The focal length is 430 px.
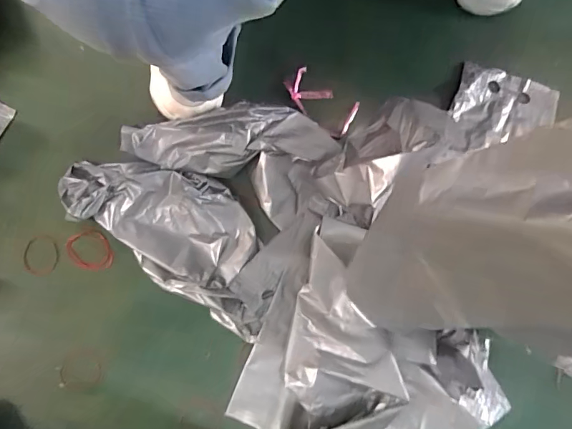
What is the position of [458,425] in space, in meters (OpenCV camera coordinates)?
(0.204, 0.253, 0.530)

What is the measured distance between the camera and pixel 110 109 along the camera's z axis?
0.651 m

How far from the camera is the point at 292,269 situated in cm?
55.4

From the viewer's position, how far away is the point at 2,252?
531mm

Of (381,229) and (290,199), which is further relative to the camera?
(290,199)

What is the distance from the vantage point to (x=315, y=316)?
0.509 metres

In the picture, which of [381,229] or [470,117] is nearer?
[381,229]

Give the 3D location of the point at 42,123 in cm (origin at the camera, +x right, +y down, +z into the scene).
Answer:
(-35.2, -13.1, 58.9)

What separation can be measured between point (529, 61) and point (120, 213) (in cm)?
63.1

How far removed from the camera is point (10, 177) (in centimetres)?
56.1

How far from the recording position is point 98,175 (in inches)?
21.95

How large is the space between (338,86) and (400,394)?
0.430 metres

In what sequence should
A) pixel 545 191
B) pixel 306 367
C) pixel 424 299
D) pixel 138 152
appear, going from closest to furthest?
1. pixel 545 191
2. pixel 424 299
3. pixel 306 367
4. pixel 138 152

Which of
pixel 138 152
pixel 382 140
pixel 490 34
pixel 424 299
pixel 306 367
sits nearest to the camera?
pixel 424 299

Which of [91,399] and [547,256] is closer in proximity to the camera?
[547,256]

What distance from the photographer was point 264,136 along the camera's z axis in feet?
1.782

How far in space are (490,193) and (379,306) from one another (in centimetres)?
19.4

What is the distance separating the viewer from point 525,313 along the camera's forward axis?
1.063 ft

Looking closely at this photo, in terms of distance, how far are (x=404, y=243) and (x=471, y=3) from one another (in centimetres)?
43.4

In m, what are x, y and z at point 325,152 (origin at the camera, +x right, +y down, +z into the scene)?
(0.049, -0.081, 0.570)

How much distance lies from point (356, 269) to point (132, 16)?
0.352 metres

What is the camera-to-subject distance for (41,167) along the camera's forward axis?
0.577 meters

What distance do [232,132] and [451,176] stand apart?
0.284 meters
